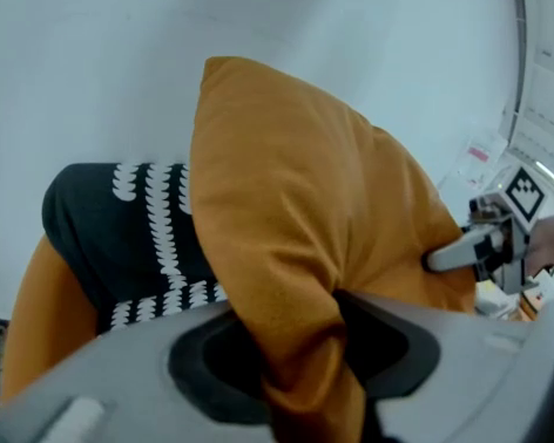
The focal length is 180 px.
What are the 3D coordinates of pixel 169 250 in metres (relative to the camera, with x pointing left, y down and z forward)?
(0.261, 0.072, 0.403)

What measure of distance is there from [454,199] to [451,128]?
2.220 ft

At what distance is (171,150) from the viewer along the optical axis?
35.1cm

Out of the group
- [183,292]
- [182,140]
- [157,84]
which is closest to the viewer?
[157,84]

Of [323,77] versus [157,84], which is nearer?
[157,84]

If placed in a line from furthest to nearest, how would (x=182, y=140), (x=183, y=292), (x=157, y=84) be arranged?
(x=183, y=292), (x=182, y=140), (x=157, y=84)

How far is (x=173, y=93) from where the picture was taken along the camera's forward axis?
272mm

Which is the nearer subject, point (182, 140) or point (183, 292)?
point (182, 140)

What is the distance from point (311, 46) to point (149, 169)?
0.46 meters

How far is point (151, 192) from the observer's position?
35.4cm

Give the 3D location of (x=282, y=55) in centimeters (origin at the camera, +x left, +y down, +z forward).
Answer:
(-0.3, -35.3, 28.8)

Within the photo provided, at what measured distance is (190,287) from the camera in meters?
0.45

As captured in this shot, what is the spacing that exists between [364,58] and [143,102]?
1.784 feet

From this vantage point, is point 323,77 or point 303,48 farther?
point 323,77

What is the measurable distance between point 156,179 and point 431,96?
3.414 feet

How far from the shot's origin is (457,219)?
1045mm

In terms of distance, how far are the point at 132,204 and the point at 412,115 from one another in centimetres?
98.0

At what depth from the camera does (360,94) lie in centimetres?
40.9

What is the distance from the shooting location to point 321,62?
1.048 ft

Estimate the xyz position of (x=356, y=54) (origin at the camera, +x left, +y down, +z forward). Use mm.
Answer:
(-198, -436, 320)

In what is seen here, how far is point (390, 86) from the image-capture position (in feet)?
1.35

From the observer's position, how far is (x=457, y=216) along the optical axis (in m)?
1.04

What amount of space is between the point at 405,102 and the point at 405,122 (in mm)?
91
